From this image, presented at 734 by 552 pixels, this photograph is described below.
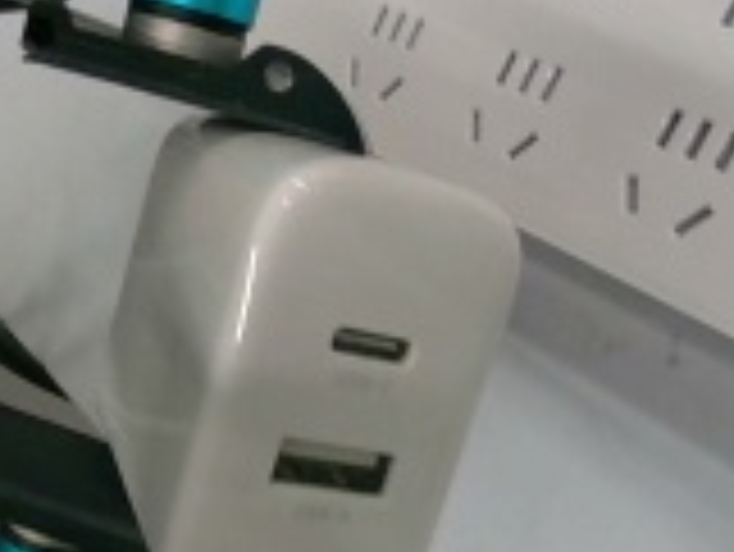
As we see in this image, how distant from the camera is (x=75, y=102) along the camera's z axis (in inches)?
15.26

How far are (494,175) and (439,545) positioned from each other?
93 millimetres

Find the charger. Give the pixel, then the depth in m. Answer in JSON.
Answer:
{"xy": [307, 376], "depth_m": 0.074}

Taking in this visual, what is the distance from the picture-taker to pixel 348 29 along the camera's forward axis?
262mm

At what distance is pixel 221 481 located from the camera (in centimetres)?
7.4

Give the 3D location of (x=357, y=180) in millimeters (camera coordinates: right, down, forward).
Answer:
(-1, -7, 73)

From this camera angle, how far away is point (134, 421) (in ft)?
0.301

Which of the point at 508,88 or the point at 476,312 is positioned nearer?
the point at 476,312

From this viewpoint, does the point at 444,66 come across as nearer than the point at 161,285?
No

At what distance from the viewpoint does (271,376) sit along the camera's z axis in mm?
73

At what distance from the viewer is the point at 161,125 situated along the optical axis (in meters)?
0.350

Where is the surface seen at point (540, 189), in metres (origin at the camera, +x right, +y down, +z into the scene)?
(0.036, -0.018, 0.220)

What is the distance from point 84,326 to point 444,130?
7.04 inches

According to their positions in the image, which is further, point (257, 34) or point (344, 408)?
point (257, 34)

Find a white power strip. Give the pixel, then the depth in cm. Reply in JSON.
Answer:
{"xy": [713, 52], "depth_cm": 20.2}

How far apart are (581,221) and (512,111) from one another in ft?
0.103

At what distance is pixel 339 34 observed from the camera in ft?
0.866

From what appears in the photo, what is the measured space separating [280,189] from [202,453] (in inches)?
0.81

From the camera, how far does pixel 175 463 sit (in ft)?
0.252
